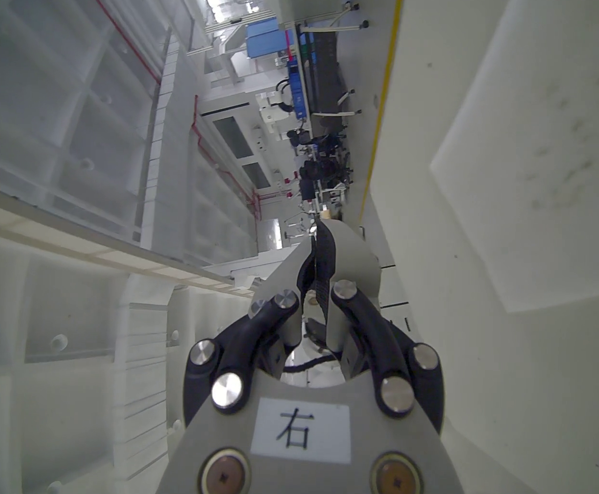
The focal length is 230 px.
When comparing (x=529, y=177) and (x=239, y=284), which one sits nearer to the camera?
(x=529, y=177)

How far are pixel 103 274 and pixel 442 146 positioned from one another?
11.518ft

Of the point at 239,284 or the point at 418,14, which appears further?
the point at 239,284

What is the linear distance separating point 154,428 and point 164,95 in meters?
5.04

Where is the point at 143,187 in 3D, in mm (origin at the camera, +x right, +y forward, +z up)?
(-2380, 3435, 920)

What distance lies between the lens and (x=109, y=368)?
256.1 cm

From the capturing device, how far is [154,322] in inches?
124.99

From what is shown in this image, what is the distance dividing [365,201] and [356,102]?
1.47m

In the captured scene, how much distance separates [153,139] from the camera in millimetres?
3596

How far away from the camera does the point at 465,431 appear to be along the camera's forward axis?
1.329 ft

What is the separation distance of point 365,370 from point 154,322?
3.85 m

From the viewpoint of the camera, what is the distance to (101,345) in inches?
99.79

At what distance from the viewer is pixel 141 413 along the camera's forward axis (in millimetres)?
2708

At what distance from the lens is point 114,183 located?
3.01 m

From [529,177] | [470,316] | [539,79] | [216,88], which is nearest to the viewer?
[539,79]

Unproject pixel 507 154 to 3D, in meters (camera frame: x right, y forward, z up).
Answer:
(0.175, 0.180, 0.077)

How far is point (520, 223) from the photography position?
186 mm

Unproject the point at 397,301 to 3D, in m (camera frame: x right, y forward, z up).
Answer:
(0.952, 2.232, -0.518)

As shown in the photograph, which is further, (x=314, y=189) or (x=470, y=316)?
(x=314, y=189)

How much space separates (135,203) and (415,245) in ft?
12.90

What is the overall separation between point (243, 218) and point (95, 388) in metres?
4.49

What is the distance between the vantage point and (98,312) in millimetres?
2557

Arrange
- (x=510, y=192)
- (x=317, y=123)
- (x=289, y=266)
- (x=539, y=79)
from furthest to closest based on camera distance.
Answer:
(x=317, y=123) > (x=510, y=192) > (x=539, y=79) > (x=289, y=266)
